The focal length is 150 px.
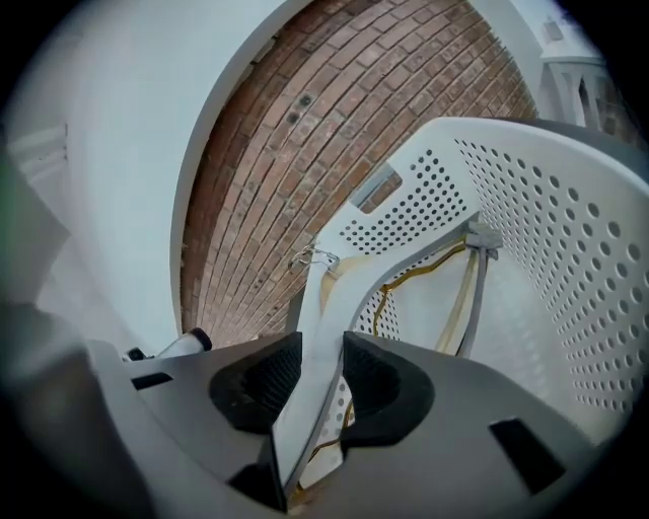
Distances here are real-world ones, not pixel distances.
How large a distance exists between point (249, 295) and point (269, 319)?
0.877ft

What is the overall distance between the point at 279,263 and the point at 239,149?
52.2 cm

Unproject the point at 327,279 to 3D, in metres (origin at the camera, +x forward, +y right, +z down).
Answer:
(0.220, 0.007, 0.033)

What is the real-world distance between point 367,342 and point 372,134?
606 mm

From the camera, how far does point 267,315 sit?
100.0 centimetres

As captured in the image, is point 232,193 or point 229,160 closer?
point 229,160

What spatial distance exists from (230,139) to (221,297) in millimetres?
920

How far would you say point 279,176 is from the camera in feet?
1.71

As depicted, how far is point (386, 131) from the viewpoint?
42.2cm

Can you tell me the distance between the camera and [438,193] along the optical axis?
0.19 metres

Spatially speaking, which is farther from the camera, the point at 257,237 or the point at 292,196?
the point at 257,237

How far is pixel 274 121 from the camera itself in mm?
407

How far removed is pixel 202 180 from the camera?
0.51 metres

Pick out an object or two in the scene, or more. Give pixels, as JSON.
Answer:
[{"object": "grey hanger", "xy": [484, 237]}]

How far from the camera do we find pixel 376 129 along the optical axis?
1.380 feet

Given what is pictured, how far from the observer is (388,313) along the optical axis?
0.850 feet

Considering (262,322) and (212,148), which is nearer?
(212,148)

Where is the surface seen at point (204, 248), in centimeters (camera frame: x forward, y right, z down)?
(69.4, -62.2, -4.1)
